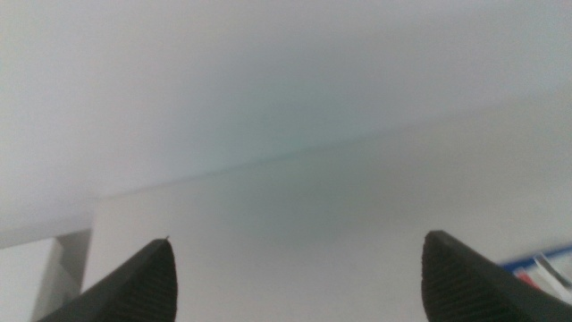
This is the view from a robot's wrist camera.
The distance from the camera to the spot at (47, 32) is 0.50 meters.
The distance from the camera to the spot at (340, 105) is 0.65 meters.
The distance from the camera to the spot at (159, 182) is 0.67 meters.
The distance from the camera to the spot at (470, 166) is 0.62 meters.
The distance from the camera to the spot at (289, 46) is 0.57 meters.
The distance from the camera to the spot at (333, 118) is 0.66 meters.
